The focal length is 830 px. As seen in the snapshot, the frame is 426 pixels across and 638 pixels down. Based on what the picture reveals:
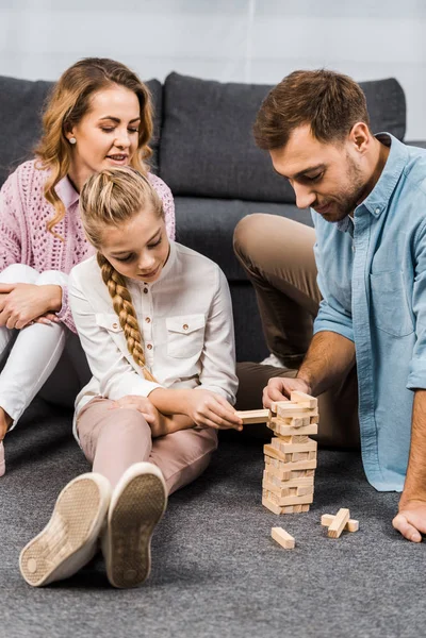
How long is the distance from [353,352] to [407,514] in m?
0.44

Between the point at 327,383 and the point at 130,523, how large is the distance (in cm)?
70

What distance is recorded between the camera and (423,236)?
5.12ft

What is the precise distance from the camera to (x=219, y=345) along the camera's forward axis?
5.77 feet

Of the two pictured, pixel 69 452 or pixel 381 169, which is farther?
pixel 69 452

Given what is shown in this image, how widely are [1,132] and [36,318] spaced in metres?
1.31

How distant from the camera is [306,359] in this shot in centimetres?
177

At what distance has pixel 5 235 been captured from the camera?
202 cm

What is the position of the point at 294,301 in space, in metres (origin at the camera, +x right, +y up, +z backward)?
(0.21, 0.05, -2.20)

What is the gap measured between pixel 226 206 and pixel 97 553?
5.56 feet

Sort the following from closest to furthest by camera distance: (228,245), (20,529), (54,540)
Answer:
(54,540) < (20,529) < (228,245)

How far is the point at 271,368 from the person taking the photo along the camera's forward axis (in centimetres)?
207

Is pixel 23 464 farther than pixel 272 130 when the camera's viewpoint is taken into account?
Yes

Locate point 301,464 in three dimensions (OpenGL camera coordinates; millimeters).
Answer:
(165, -270, -1549)

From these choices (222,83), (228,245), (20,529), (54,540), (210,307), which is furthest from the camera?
(222,83)

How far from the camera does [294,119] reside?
5.08 feet

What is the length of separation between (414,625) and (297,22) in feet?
9.46

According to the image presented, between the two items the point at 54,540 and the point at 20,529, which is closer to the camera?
the point at 54,540

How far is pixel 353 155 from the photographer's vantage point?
5.18 feet

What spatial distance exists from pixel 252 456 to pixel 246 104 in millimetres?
1543

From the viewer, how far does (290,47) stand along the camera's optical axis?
11.6 ft

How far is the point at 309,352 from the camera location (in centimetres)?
179

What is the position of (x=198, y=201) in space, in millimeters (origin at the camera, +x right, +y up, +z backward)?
(-50, 409, -2898)
